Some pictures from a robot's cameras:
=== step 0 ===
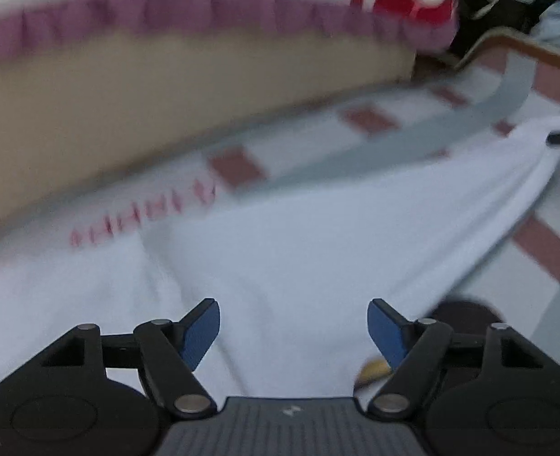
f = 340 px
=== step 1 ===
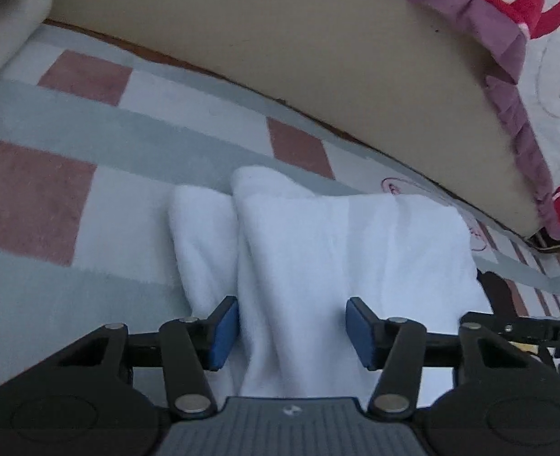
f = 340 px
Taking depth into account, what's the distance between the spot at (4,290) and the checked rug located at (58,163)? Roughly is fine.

Around 0.08 m.

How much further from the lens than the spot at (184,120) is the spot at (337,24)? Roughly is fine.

Around 0.07 m.

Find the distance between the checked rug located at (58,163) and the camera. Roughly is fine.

Around 0.16 m.

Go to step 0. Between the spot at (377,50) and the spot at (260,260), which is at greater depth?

The spot at (377,50).

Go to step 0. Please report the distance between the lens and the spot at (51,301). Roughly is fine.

Around 0.18 m.

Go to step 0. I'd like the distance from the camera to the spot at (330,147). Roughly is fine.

Around 0.32 m.

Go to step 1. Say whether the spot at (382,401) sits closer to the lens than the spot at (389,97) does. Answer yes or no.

Yes.

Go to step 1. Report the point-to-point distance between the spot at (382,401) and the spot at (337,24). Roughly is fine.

Around 0.36 m.

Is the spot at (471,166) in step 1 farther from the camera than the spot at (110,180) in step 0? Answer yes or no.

Yes.

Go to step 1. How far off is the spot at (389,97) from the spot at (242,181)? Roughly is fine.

Around 0.29 m.

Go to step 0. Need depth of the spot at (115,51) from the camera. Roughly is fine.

Around 0.27 m.

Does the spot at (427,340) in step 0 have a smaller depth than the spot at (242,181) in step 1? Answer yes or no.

Yes.

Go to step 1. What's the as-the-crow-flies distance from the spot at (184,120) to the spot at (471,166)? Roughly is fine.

Around 0.49 m.

